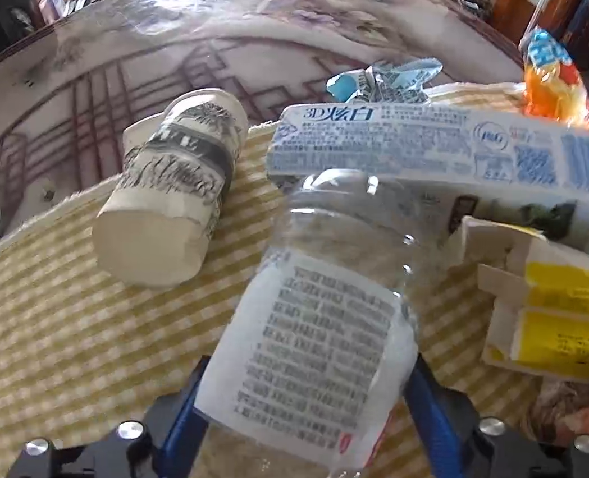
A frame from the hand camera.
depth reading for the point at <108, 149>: 0.189 m
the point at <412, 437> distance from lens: 0.117 m
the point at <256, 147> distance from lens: 0.187 m
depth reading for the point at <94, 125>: 0.201 m
